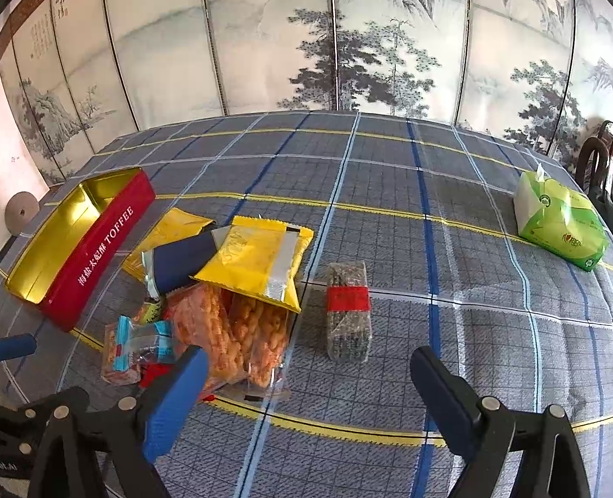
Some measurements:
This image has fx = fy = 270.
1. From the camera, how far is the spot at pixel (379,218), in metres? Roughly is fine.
0.27 metres, roughly.
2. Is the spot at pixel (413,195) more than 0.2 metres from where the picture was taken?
yes
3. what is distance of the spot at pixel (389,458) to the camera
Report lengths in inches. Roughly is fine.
It's 5 inches away.
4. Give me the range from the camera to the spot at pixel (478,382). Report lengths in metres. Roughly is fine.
Maybe 0.14 metres.
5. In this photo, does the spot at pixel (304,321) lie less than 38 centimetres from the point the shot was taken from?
yes
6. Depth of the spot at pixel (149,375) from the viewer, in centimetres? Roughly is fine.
Roughly 15 centimetres from the viewpoint.
